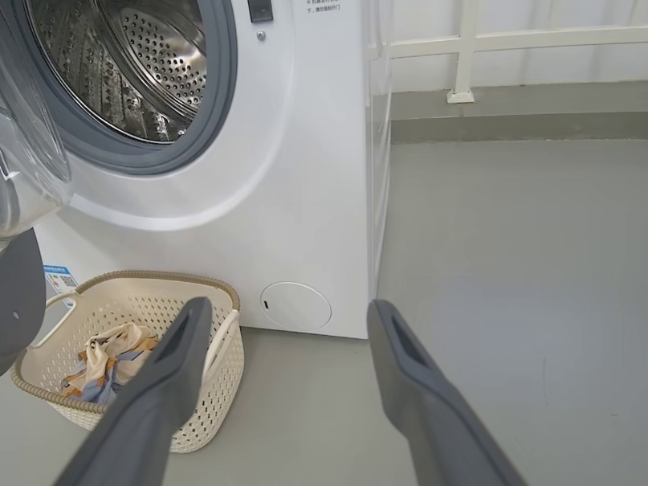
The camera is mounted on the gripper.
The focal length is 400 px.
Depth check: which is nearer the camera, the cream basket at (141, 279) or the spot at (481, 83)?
The cream basket at (141, 279).

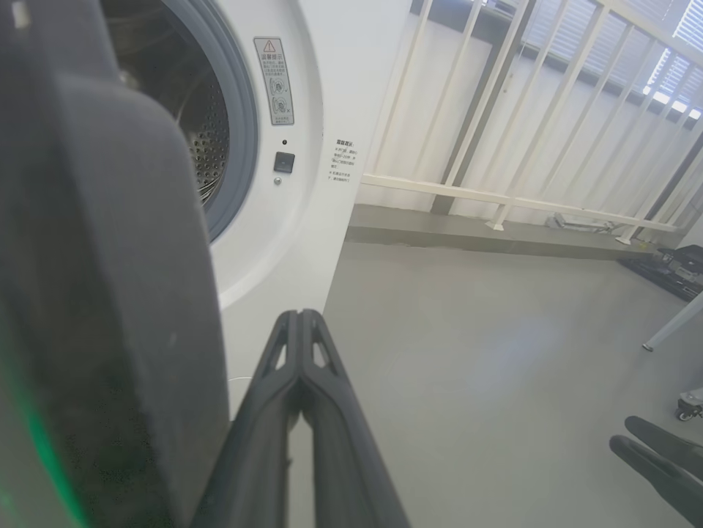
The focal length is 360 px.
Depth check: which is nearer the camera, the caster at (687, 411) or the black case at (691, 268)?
The caster.

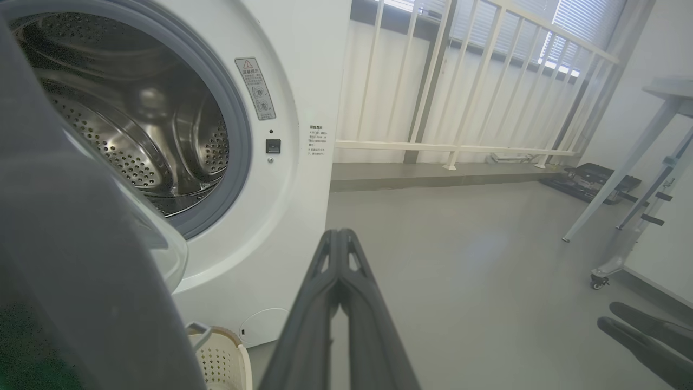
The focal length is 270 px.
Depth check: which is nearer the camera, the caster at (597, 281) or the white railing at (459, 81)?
The caster.

